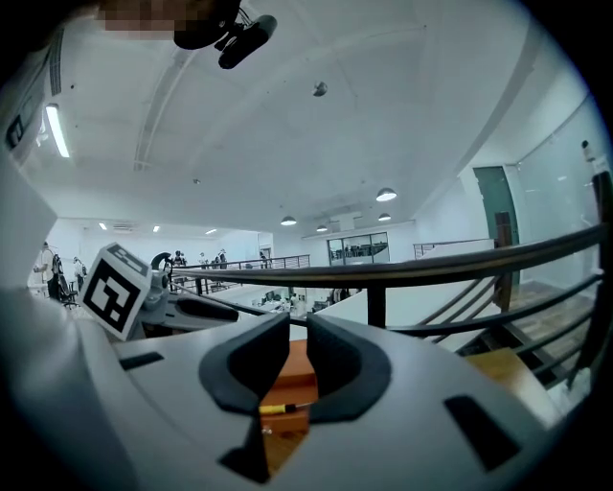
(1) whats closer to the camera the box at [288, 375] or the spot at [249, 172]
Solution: The box at [288, 375], I think.
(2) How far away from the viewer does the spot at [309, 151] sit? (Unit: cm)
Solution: 290.3 cm, roughly.
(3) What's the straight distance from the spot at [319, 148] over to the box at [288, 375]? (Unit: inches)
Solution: Just about 138.3 in.
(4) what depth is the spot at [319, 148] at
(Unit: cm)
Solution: The camera is 280.2 cm from the spot at [319, 148].
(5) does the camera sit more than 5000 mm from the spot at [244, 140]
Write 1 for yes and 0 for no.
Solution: 0
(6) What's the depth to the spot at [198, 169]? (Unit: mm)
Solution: About 2756 mm.
